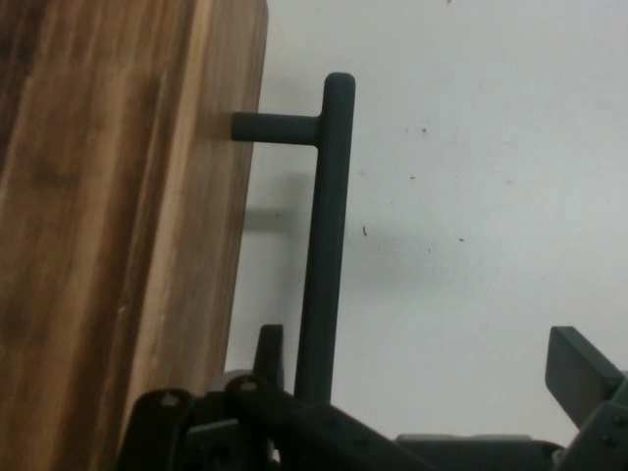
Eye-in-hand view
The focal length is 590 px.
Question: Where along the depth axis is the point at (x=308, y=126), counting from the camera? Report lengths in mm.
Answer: Looks like 268 millimetres.

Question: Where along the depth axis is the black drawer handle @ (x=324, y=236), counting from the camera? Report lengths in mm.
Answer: Looks like 250 millimetres.

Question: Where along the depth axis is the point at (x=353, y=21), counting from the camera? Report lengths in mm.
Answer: Looks like 367 millimetres.

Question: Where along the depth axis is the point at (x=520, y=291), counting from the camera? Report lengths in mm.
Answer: Looks like 313 millimetres.

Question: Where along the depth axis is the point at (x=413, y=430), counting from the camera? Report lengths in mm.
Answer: Looks like 297 millimetres.

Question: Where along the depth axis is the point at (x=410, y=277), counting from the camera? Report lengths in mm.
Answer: Looks like 319 millimetres.

